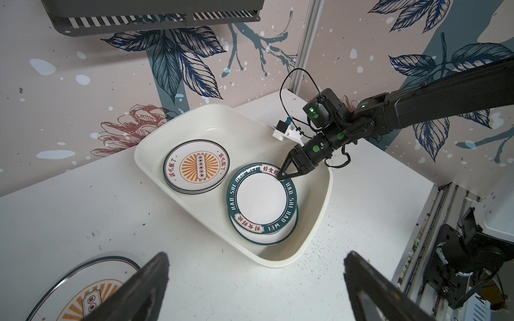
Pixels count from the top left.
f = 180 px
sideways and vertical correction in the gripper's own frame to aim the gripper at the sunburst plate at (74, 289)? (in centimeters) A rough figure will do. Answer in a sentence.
Move the gripper 33 cm to the left and 26 cm down.
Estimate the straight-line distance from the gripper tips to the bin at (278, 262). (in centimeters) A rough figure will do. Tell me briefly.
The bin at (278, 262) lies roughly 26 cm from the fingertips.
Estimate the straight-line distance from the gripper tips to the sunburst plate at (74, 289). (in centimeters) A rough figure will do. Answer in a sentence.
The sunburst plate at (74, 289) lies roughly 44 cm from the fingertips.
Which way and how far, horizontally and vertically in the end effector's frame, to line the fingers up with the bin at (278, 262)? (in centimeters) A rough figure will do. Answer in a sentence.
Move the gripper 4 cm to the right and 21 cm down.
